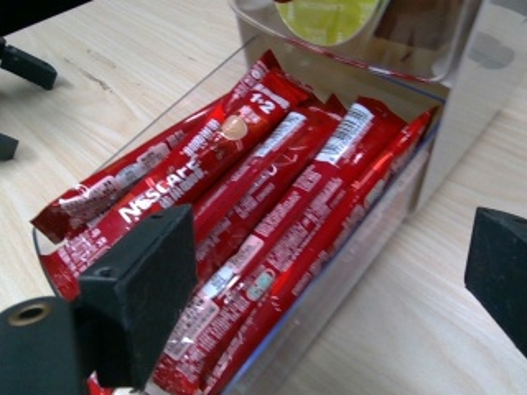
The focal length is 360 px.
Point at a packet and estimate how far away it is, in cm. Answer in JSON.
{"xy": [234, 130], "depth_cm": 17.2}
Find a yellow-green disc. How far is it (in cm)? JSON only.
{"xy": [323, 20], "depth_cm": 14.9}
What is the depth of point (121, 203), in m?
0.16
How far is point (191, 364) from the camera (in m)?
0.13
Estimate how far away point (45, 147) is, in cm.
29.1
